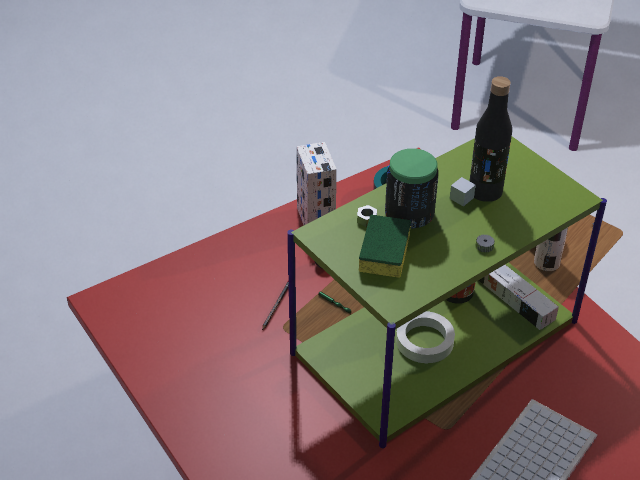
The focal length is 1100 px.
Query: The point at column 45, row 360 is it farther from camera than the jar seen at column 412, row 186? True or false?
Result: True
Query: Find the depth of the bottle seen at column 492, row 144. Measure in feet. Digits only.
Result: 6.0
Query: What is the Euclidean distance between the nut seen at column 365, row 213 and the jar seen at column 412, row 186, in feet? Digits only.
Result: 0.4
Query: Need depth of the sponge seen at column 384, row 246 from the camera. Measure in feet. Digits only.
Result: 5.8
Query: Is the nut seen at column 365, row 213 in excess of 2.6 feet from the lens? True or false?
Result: True
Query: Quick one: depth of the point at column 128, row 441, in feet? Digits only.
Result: 8.7
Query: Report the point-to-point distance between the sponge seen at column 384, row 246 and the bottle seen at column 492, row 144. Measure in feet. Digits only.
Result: 0.8
